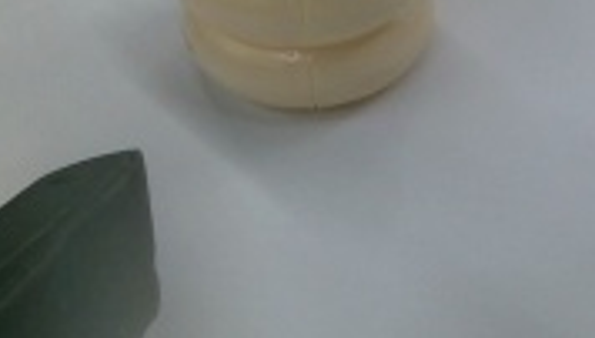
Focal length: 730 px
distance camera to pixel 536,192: 251 mm
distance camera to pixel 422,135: 275 mm
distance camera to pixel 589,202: 245 mm
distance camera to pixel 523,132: 270 mm
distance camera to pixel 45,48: 333 mm
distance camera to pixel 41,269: 73 mm
